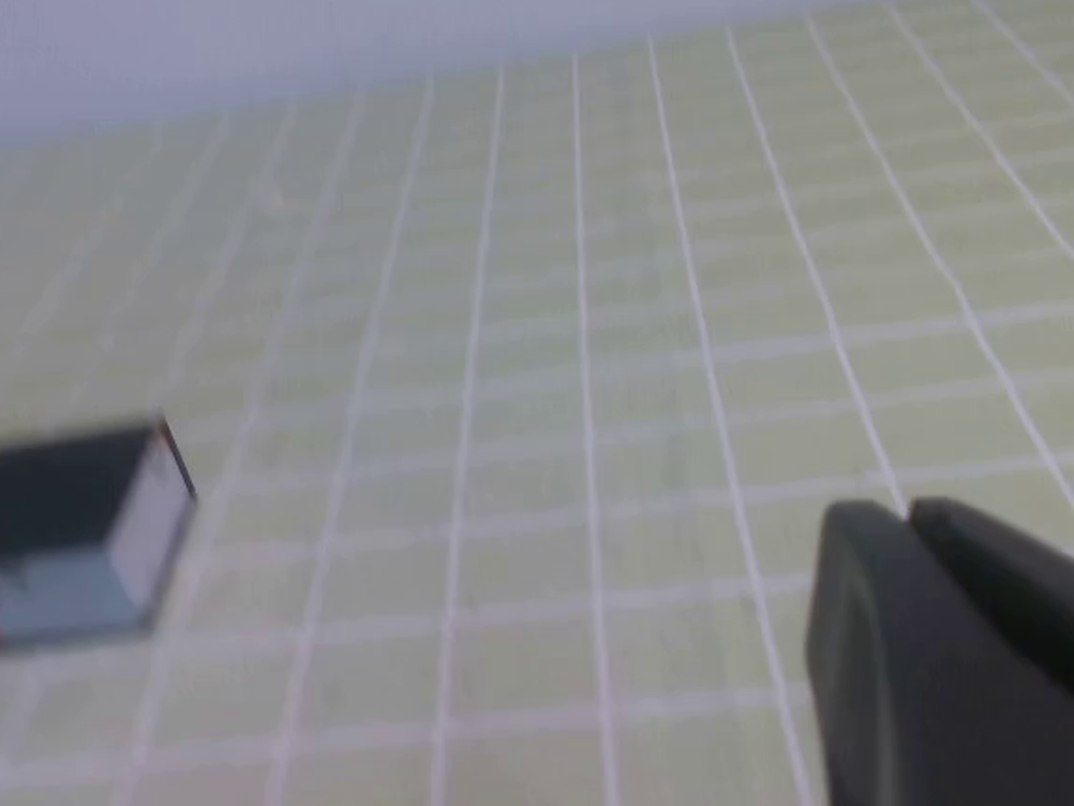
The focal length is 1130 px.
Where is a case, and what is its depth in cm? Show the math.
Location: (23, 527)
Edges: (21, 446), (48, 643)
Size in the image = √((48 − 21)² + (643 − 446)²) = 199 px
Actual size ≈ 7.5 cm
Distance = focal length × actual size ÷ size in the image = 1130 × 7.5 ÷ 199 = 42.6 cm
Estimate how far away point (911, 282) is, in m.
0.479
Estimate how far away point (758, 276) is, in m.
0.507
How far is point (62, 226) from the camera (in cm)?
71.9
